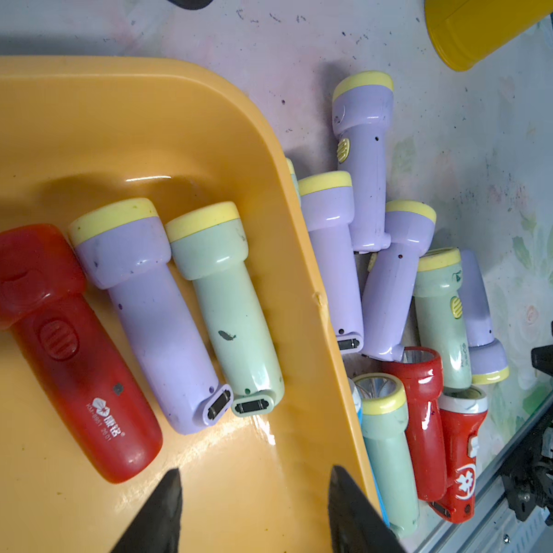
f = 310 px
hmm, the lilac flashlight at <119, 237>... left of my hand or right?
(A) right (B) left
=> (B) left
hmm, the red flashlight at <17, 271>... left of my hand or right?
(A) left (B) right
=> (A) left
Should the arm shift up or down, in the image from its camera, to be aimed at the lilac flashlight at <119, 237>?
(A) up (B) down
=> (A) up
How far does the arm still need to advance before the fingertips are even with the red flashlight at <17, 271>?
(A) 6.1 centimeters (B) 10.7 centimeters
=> (A) 6.1 centimeters
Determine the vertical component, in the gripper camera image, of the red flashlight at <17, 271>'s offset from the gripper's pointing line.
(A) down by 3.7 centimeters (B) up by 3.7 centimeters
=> (B) up by 3.7 centimeters
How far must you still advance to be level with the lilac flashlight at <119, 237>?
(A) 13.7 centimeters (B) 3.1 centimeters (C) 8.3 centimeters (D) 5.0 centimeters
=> (C) 8.3 centimeters
